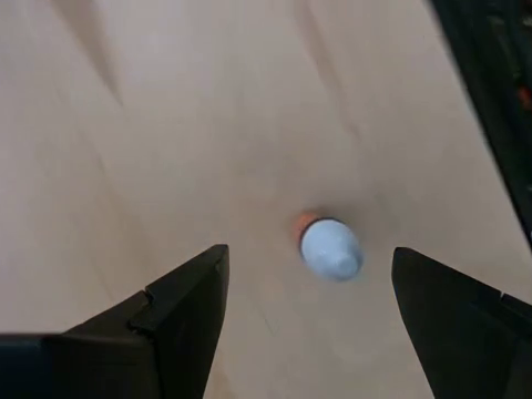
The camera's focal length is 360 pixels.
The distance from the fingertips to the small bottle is 0.4 inches.
